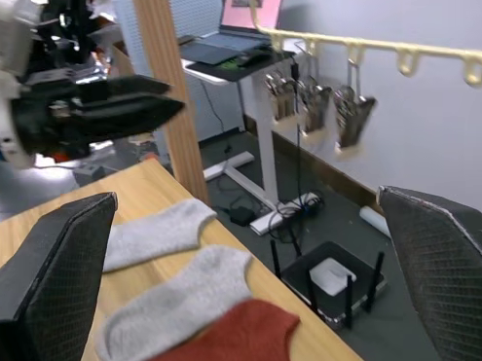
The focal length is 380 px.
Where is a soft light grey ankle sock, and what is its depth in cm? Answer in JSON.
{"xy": [163, 317], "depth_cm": 38.7}
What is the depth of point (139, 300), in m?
0.411
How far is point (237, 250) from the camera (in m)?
0.454
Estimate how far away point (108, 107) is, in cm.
25.5
